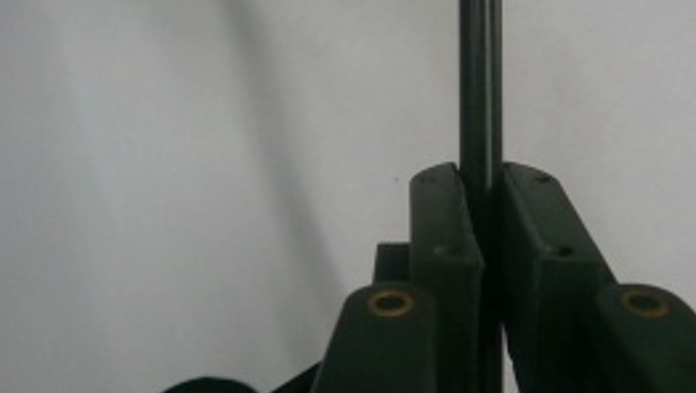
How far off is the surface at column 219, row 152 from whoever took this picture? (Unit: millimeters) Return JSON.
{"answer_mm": 177}
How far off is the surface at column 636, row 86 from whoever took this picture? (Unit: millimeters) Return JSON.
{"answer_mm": 210}
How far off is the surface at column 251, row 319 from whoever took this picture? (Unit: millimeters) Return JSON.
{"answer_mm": 158}
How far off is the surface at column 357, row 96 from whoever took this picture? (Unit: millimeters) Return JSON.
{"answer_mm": 192}
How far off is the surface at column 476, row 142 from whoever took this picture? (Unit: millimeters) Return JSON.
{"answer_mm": 92}
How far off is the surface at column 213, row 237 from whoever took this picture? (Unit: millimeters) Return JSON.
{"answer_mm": 166}
